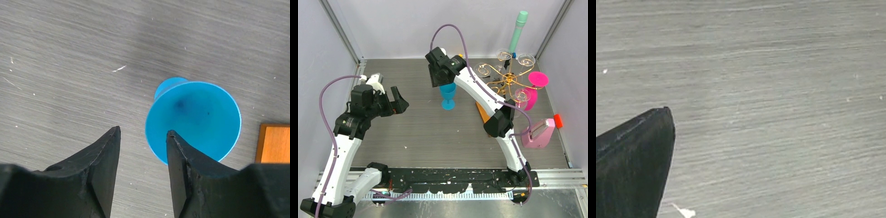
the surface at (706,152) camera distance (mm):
401
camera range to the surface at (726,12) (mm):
398
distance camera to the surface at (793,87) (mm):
415
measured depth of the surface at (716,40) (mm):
398
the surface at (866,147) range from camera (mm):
436
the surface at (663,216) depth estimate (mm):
396
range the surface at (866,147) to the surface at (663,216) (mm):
184
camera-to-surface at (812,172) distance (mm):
424
